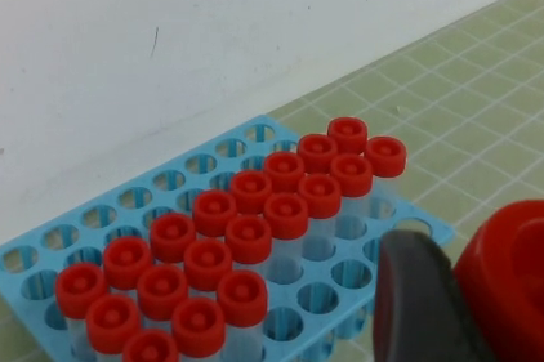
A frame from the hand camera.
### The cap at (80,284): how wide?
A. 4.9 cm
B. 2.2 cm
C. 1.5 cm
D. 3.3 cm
D

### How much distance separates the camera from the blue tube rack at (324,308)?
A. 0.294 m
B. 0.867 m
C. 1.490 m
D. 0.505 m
D

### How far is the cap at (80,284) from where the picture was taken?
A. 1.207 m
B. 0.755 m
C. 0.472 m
C

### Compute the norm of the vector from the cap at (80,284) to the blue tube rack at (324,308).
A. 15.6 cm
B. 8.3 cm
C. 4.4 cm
A

